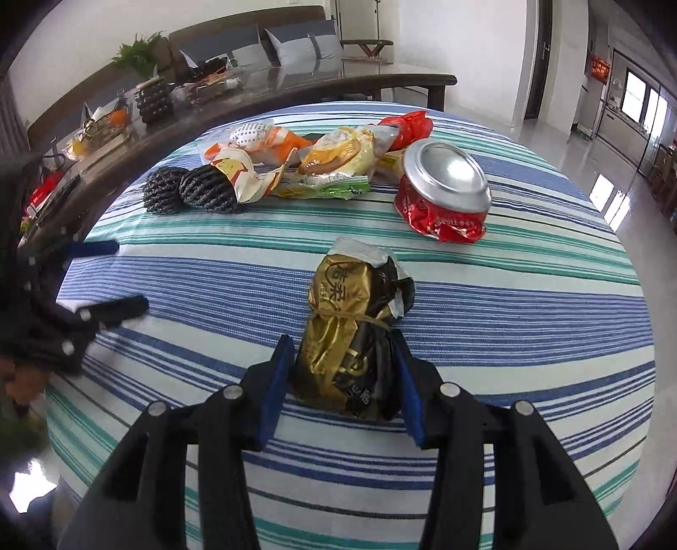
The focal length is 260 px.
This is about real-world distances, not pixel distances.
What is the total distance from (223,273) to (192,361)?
2.47 inches

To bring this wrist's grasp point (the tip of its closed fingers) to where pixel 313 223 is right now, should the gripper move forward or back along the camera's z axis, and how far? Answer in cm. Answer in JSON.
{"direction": "forward", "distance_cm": 5.6}

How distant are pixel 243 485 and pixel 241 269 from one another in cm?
13.5

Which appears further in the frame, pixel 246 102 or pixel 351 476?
pixel 246 102

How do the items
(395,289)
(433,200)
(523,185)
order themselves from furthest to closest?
(523,185), (433,200), (395,289)

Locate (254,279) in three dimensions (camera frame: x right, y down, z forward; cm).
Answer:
(-5.2, -0.1, 15.6)

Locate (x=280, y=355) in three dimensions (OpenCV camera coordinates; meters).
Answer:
(-0.023, 0.030, 0.100)

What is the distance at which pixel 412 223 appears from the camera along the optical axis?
16.7 centimetres

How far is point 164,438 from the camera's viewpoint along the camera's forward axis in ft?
0.17

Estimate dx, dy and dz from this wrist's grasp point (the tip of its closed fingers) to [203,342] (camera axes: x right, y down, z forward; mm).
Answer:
(-77, -2, 0)

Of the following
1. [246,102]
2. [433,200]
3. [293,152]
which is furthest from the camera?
[246,102]

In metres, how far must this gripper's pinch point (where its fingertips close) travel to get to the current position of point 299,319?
0.03

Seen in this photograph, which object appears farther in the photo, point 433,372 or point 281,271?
point 281,271

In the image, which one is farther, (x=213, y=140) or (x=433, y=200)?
(x=213, y=140)

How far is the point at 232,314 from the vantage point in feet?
0.46

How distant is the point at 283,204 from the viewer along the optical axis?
20.3cm

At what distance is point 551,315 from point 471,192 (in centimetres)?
9.5

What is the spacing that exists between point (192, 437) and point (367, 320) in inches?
3.05

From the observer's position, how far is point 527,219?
0.18 meters

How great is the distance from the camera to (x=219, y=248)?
0.576ft

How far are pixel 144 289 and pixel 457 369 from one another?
0.697 ft

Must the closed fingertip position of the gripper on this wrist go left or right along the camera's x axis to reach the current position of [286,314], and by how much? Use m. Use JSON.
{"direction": "left", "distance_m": 0.030}

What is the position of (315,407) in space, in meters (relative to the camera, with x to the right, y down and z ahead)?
(-0.010, 0.057, 0.108)

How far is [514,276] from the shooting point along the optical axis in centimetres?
14.6

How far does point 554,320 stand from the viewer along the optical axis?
0.12 meters

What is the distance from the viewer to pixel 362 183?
157 mm

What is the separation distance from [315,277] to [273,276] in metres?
0.05
